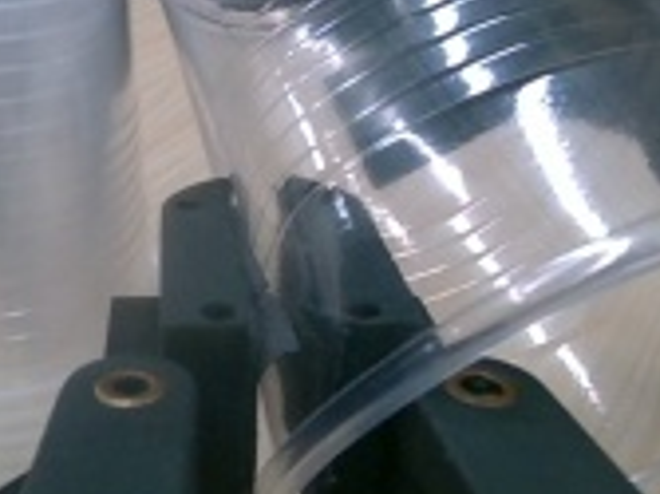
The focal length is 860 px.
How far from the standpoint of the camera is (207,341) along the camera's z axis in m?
0.078

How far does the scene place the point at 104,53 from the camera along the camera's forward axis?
0.145 m

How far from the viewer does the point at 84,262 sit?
0.505ft

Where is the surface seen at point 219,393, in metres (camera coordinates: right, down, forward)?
(-0.010, 0.013, 0.079)

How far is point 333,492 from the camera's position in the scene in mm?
83

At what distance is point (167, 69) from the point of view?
50.6 cm

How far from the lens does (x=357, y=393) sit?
3.07 inches

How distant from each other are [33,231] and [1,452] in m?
0.045

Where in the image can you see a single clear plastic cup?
[543, 96]

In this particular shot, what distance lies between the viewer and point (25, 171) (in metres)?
0.139

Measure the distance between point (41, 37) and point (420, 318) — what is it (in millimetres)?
85

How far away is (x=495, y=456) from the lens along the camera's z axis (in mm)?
66

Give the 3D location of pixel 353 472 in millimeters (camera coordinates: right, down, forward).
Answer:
(2, 21, 82)
